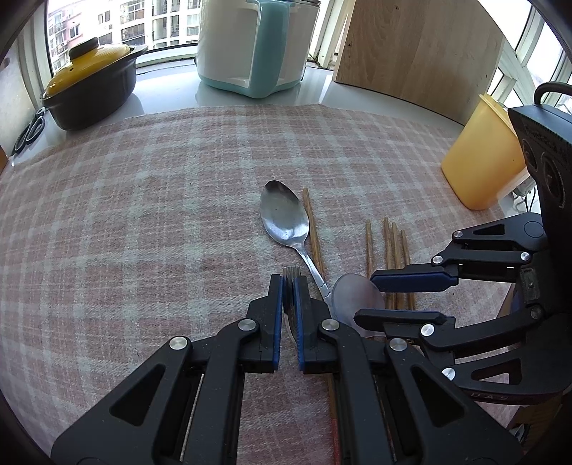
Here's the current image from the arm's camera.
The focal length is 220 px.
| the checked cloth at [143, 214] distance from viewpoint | 14 cm |
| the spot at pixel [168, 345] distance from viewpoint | 6 cm |
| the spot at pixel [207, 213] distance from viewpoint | 16 cm |
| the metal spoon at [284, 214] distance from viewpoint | 16 cm |
